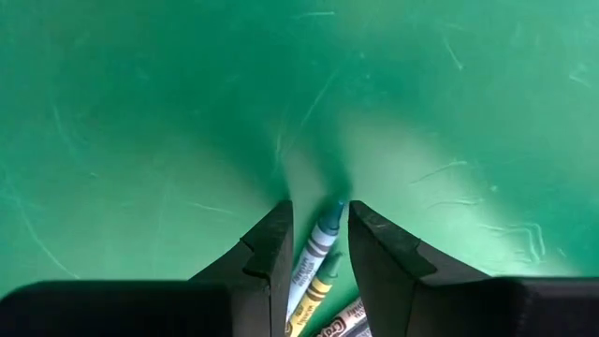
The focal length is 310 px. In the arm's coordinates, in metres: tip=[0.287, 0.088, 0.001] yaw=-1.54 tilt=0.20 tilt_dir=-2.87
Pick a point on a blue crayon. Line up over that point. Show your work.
Blue crayon: pixel (318, 245)
Spot straight below the gripper: (328, 216)
Offset right in the picture ≈ -0.003 m
Offset up in the picture ≈ -0.011 m
Picture right, in the arm's axes = (cos(yaw), sin(yaw)) = (cos(-1.54), sin(-1.54)) = (0.031, -1.000)
Picture up, in the arm's axes = (-sin(yaw), cos(yaw)) = (1.000, 0.031)
Move = offset right × picture right + offset up × picture up = -0.003 × (0.031, -1.000) + (-0.011) × (1.000, 0.031) = (-0.011, 0.003) m
Goal = tip + move = (0.287, 0.088) + (-0.011, 0.003) = (0.276, 0.091) m
Length of the move = √((-0.011)² + 0.003²) = 0.011 m
Lined up to begin with (within 0.02 m)? 0.011 < 0.02, so yes
